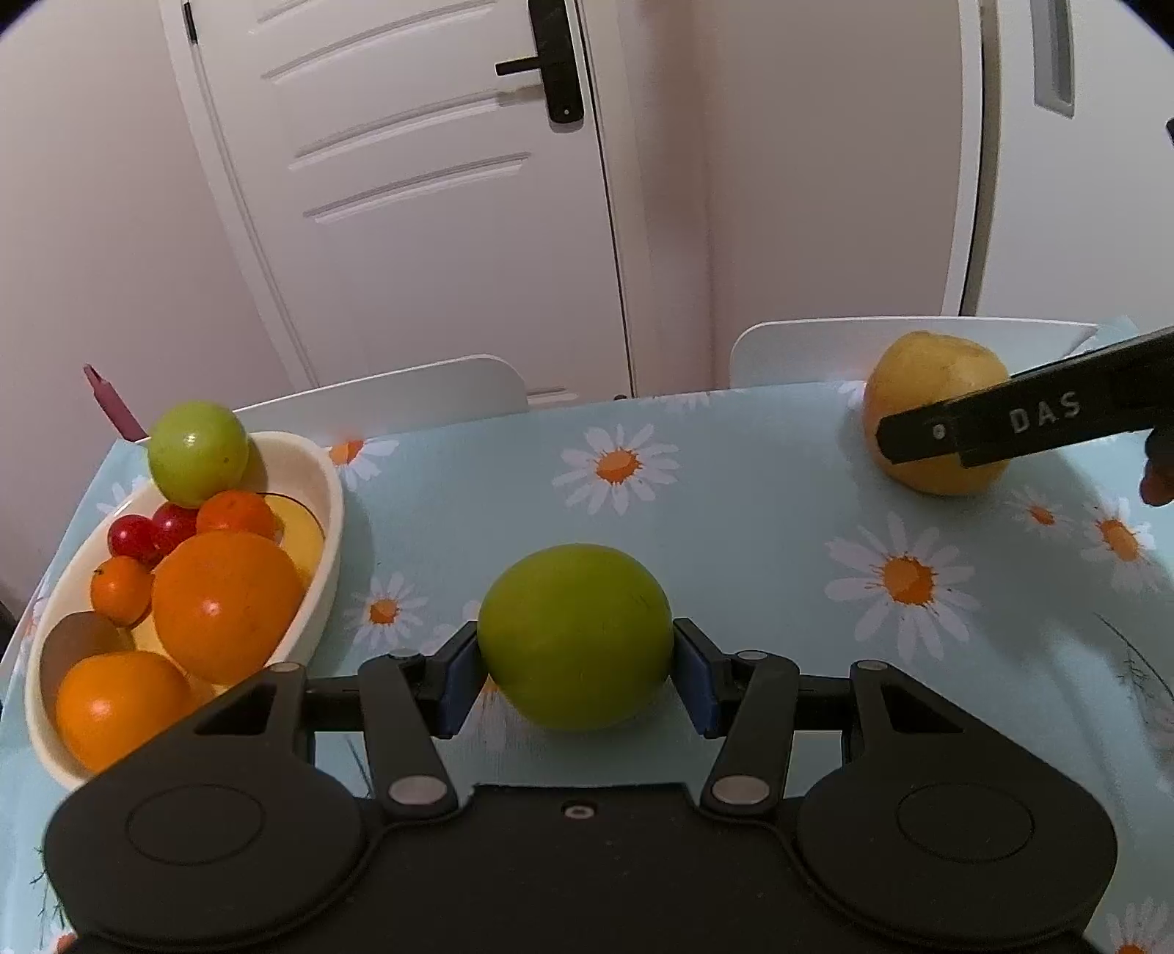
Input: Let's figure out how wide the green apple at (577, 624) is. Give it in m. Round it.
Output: 0.05 meters
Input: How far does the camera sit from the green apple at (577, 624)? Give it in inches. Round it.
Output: 5 inches
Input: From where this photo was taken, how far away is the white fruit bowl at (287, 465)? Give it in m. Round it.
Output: 0.24 meters
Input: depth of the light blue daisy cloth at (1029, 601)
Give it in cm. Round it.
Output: 16 centimeters
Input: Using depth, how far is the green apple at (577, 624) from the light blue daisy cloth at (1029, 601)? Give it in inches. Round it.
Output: 7 inches
